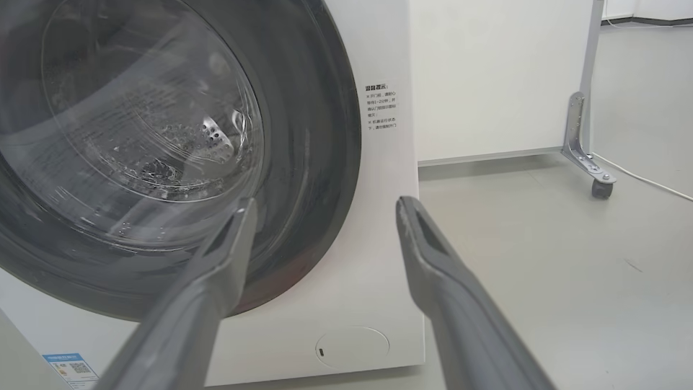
[request] Depth reading at the spot at pixel column 72, row 294?
[reply] 42.9 centimeters
[request] What's the z-distance of the spot at pixel column 8, row 148 from the camera?
[reply] 38.4 centimeters
[request] Camera-wise, the spot at pixel column 688, row 89 or the spot at pixel column 378, row 260, which is closer?
[reply] The spot at pixel column 378, row 260
[request] Along the viewing direction, how far away is the spot at pixel column 487, row 125?
[reply] 104.2 centimeters
[request] From the viewpoint of this shot, is the spot at pixel column 633, row 89 under 68 centimeters away? True or false?
[reply] False
[request] Given 50 centimeters, is the spot at pixel column 270, row 14 nearer the camera than that? True or false?
[reply] True
